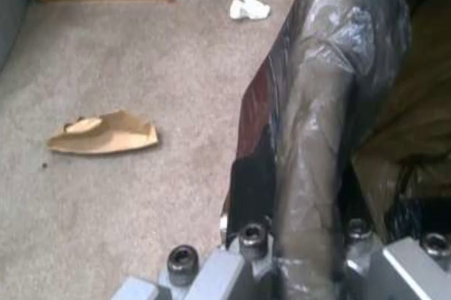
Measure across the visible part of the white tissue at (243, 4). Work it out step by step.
Actual size ≈ 9.1 cm
Edge pixels: (231, 4), (265, 4)
Size in the image = 265 - 231 = 34 px
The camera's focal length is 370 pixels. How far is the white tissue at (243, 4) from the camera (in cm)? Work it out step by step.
Distance = focal length · actual size / size in the image = 370 · 9.1 / 34 = 99.0 cm
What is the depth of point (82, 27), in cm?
101.5
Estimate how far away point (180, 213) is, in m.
0.665
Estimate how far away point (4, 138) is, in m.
0.798
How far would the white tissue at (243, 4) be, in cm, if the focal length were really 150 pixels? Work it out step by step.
Distance = focal length · actual size / size in the image = 150 · 9.1 / 34 = 40.1 cm
